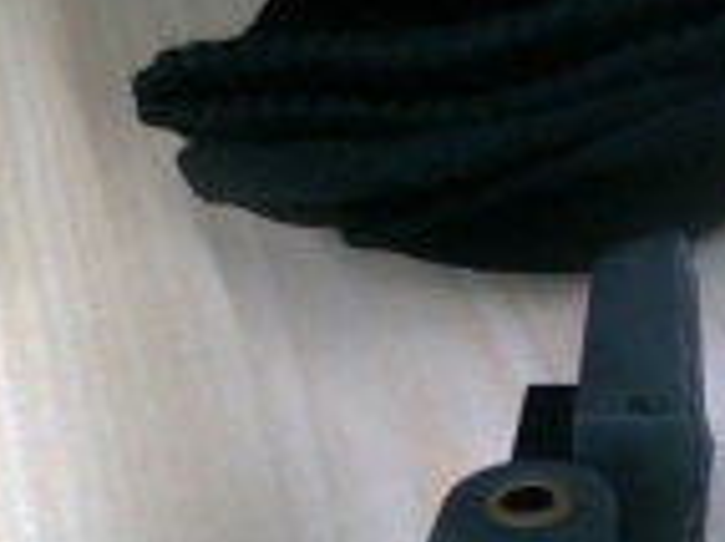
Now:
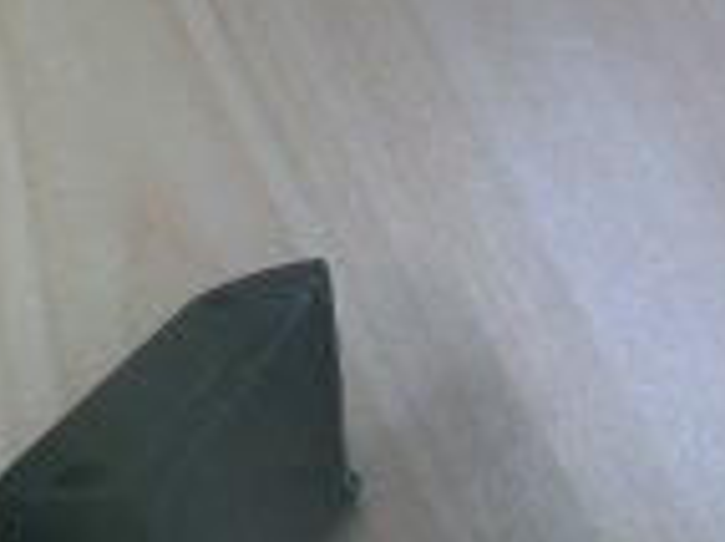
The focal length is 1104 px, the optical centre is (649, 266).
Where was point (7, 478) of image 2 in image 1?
on the gripper
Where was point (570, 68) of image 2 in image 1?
out of view
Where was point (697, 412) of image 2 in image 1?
out of view
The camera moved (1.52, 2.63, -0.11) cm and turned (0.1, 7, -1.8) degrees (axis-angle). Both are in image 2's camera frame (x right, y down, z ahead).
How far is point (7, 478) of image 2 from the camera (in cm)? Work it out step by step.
In image 1: it moves with the camera, so can't triangulate
Estimated depth ≈ 5.9 cm
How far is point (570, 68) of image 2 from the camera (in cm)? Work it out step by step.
In image 1: out of view, so can't triangulate
Estimated depth ≈ 12.7 cm
